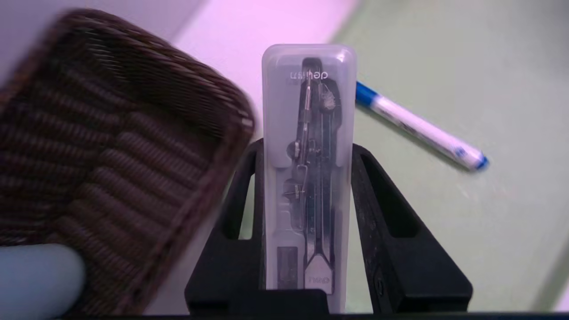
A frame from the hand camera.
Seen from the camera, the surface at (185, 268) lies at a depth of 10.6 in.
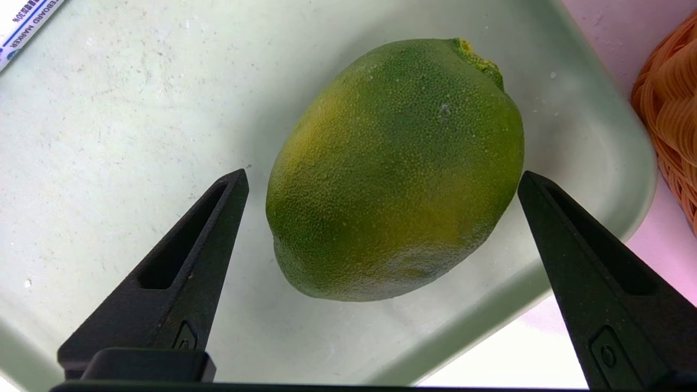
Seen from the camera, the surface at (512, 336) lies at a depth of 6.2 in.
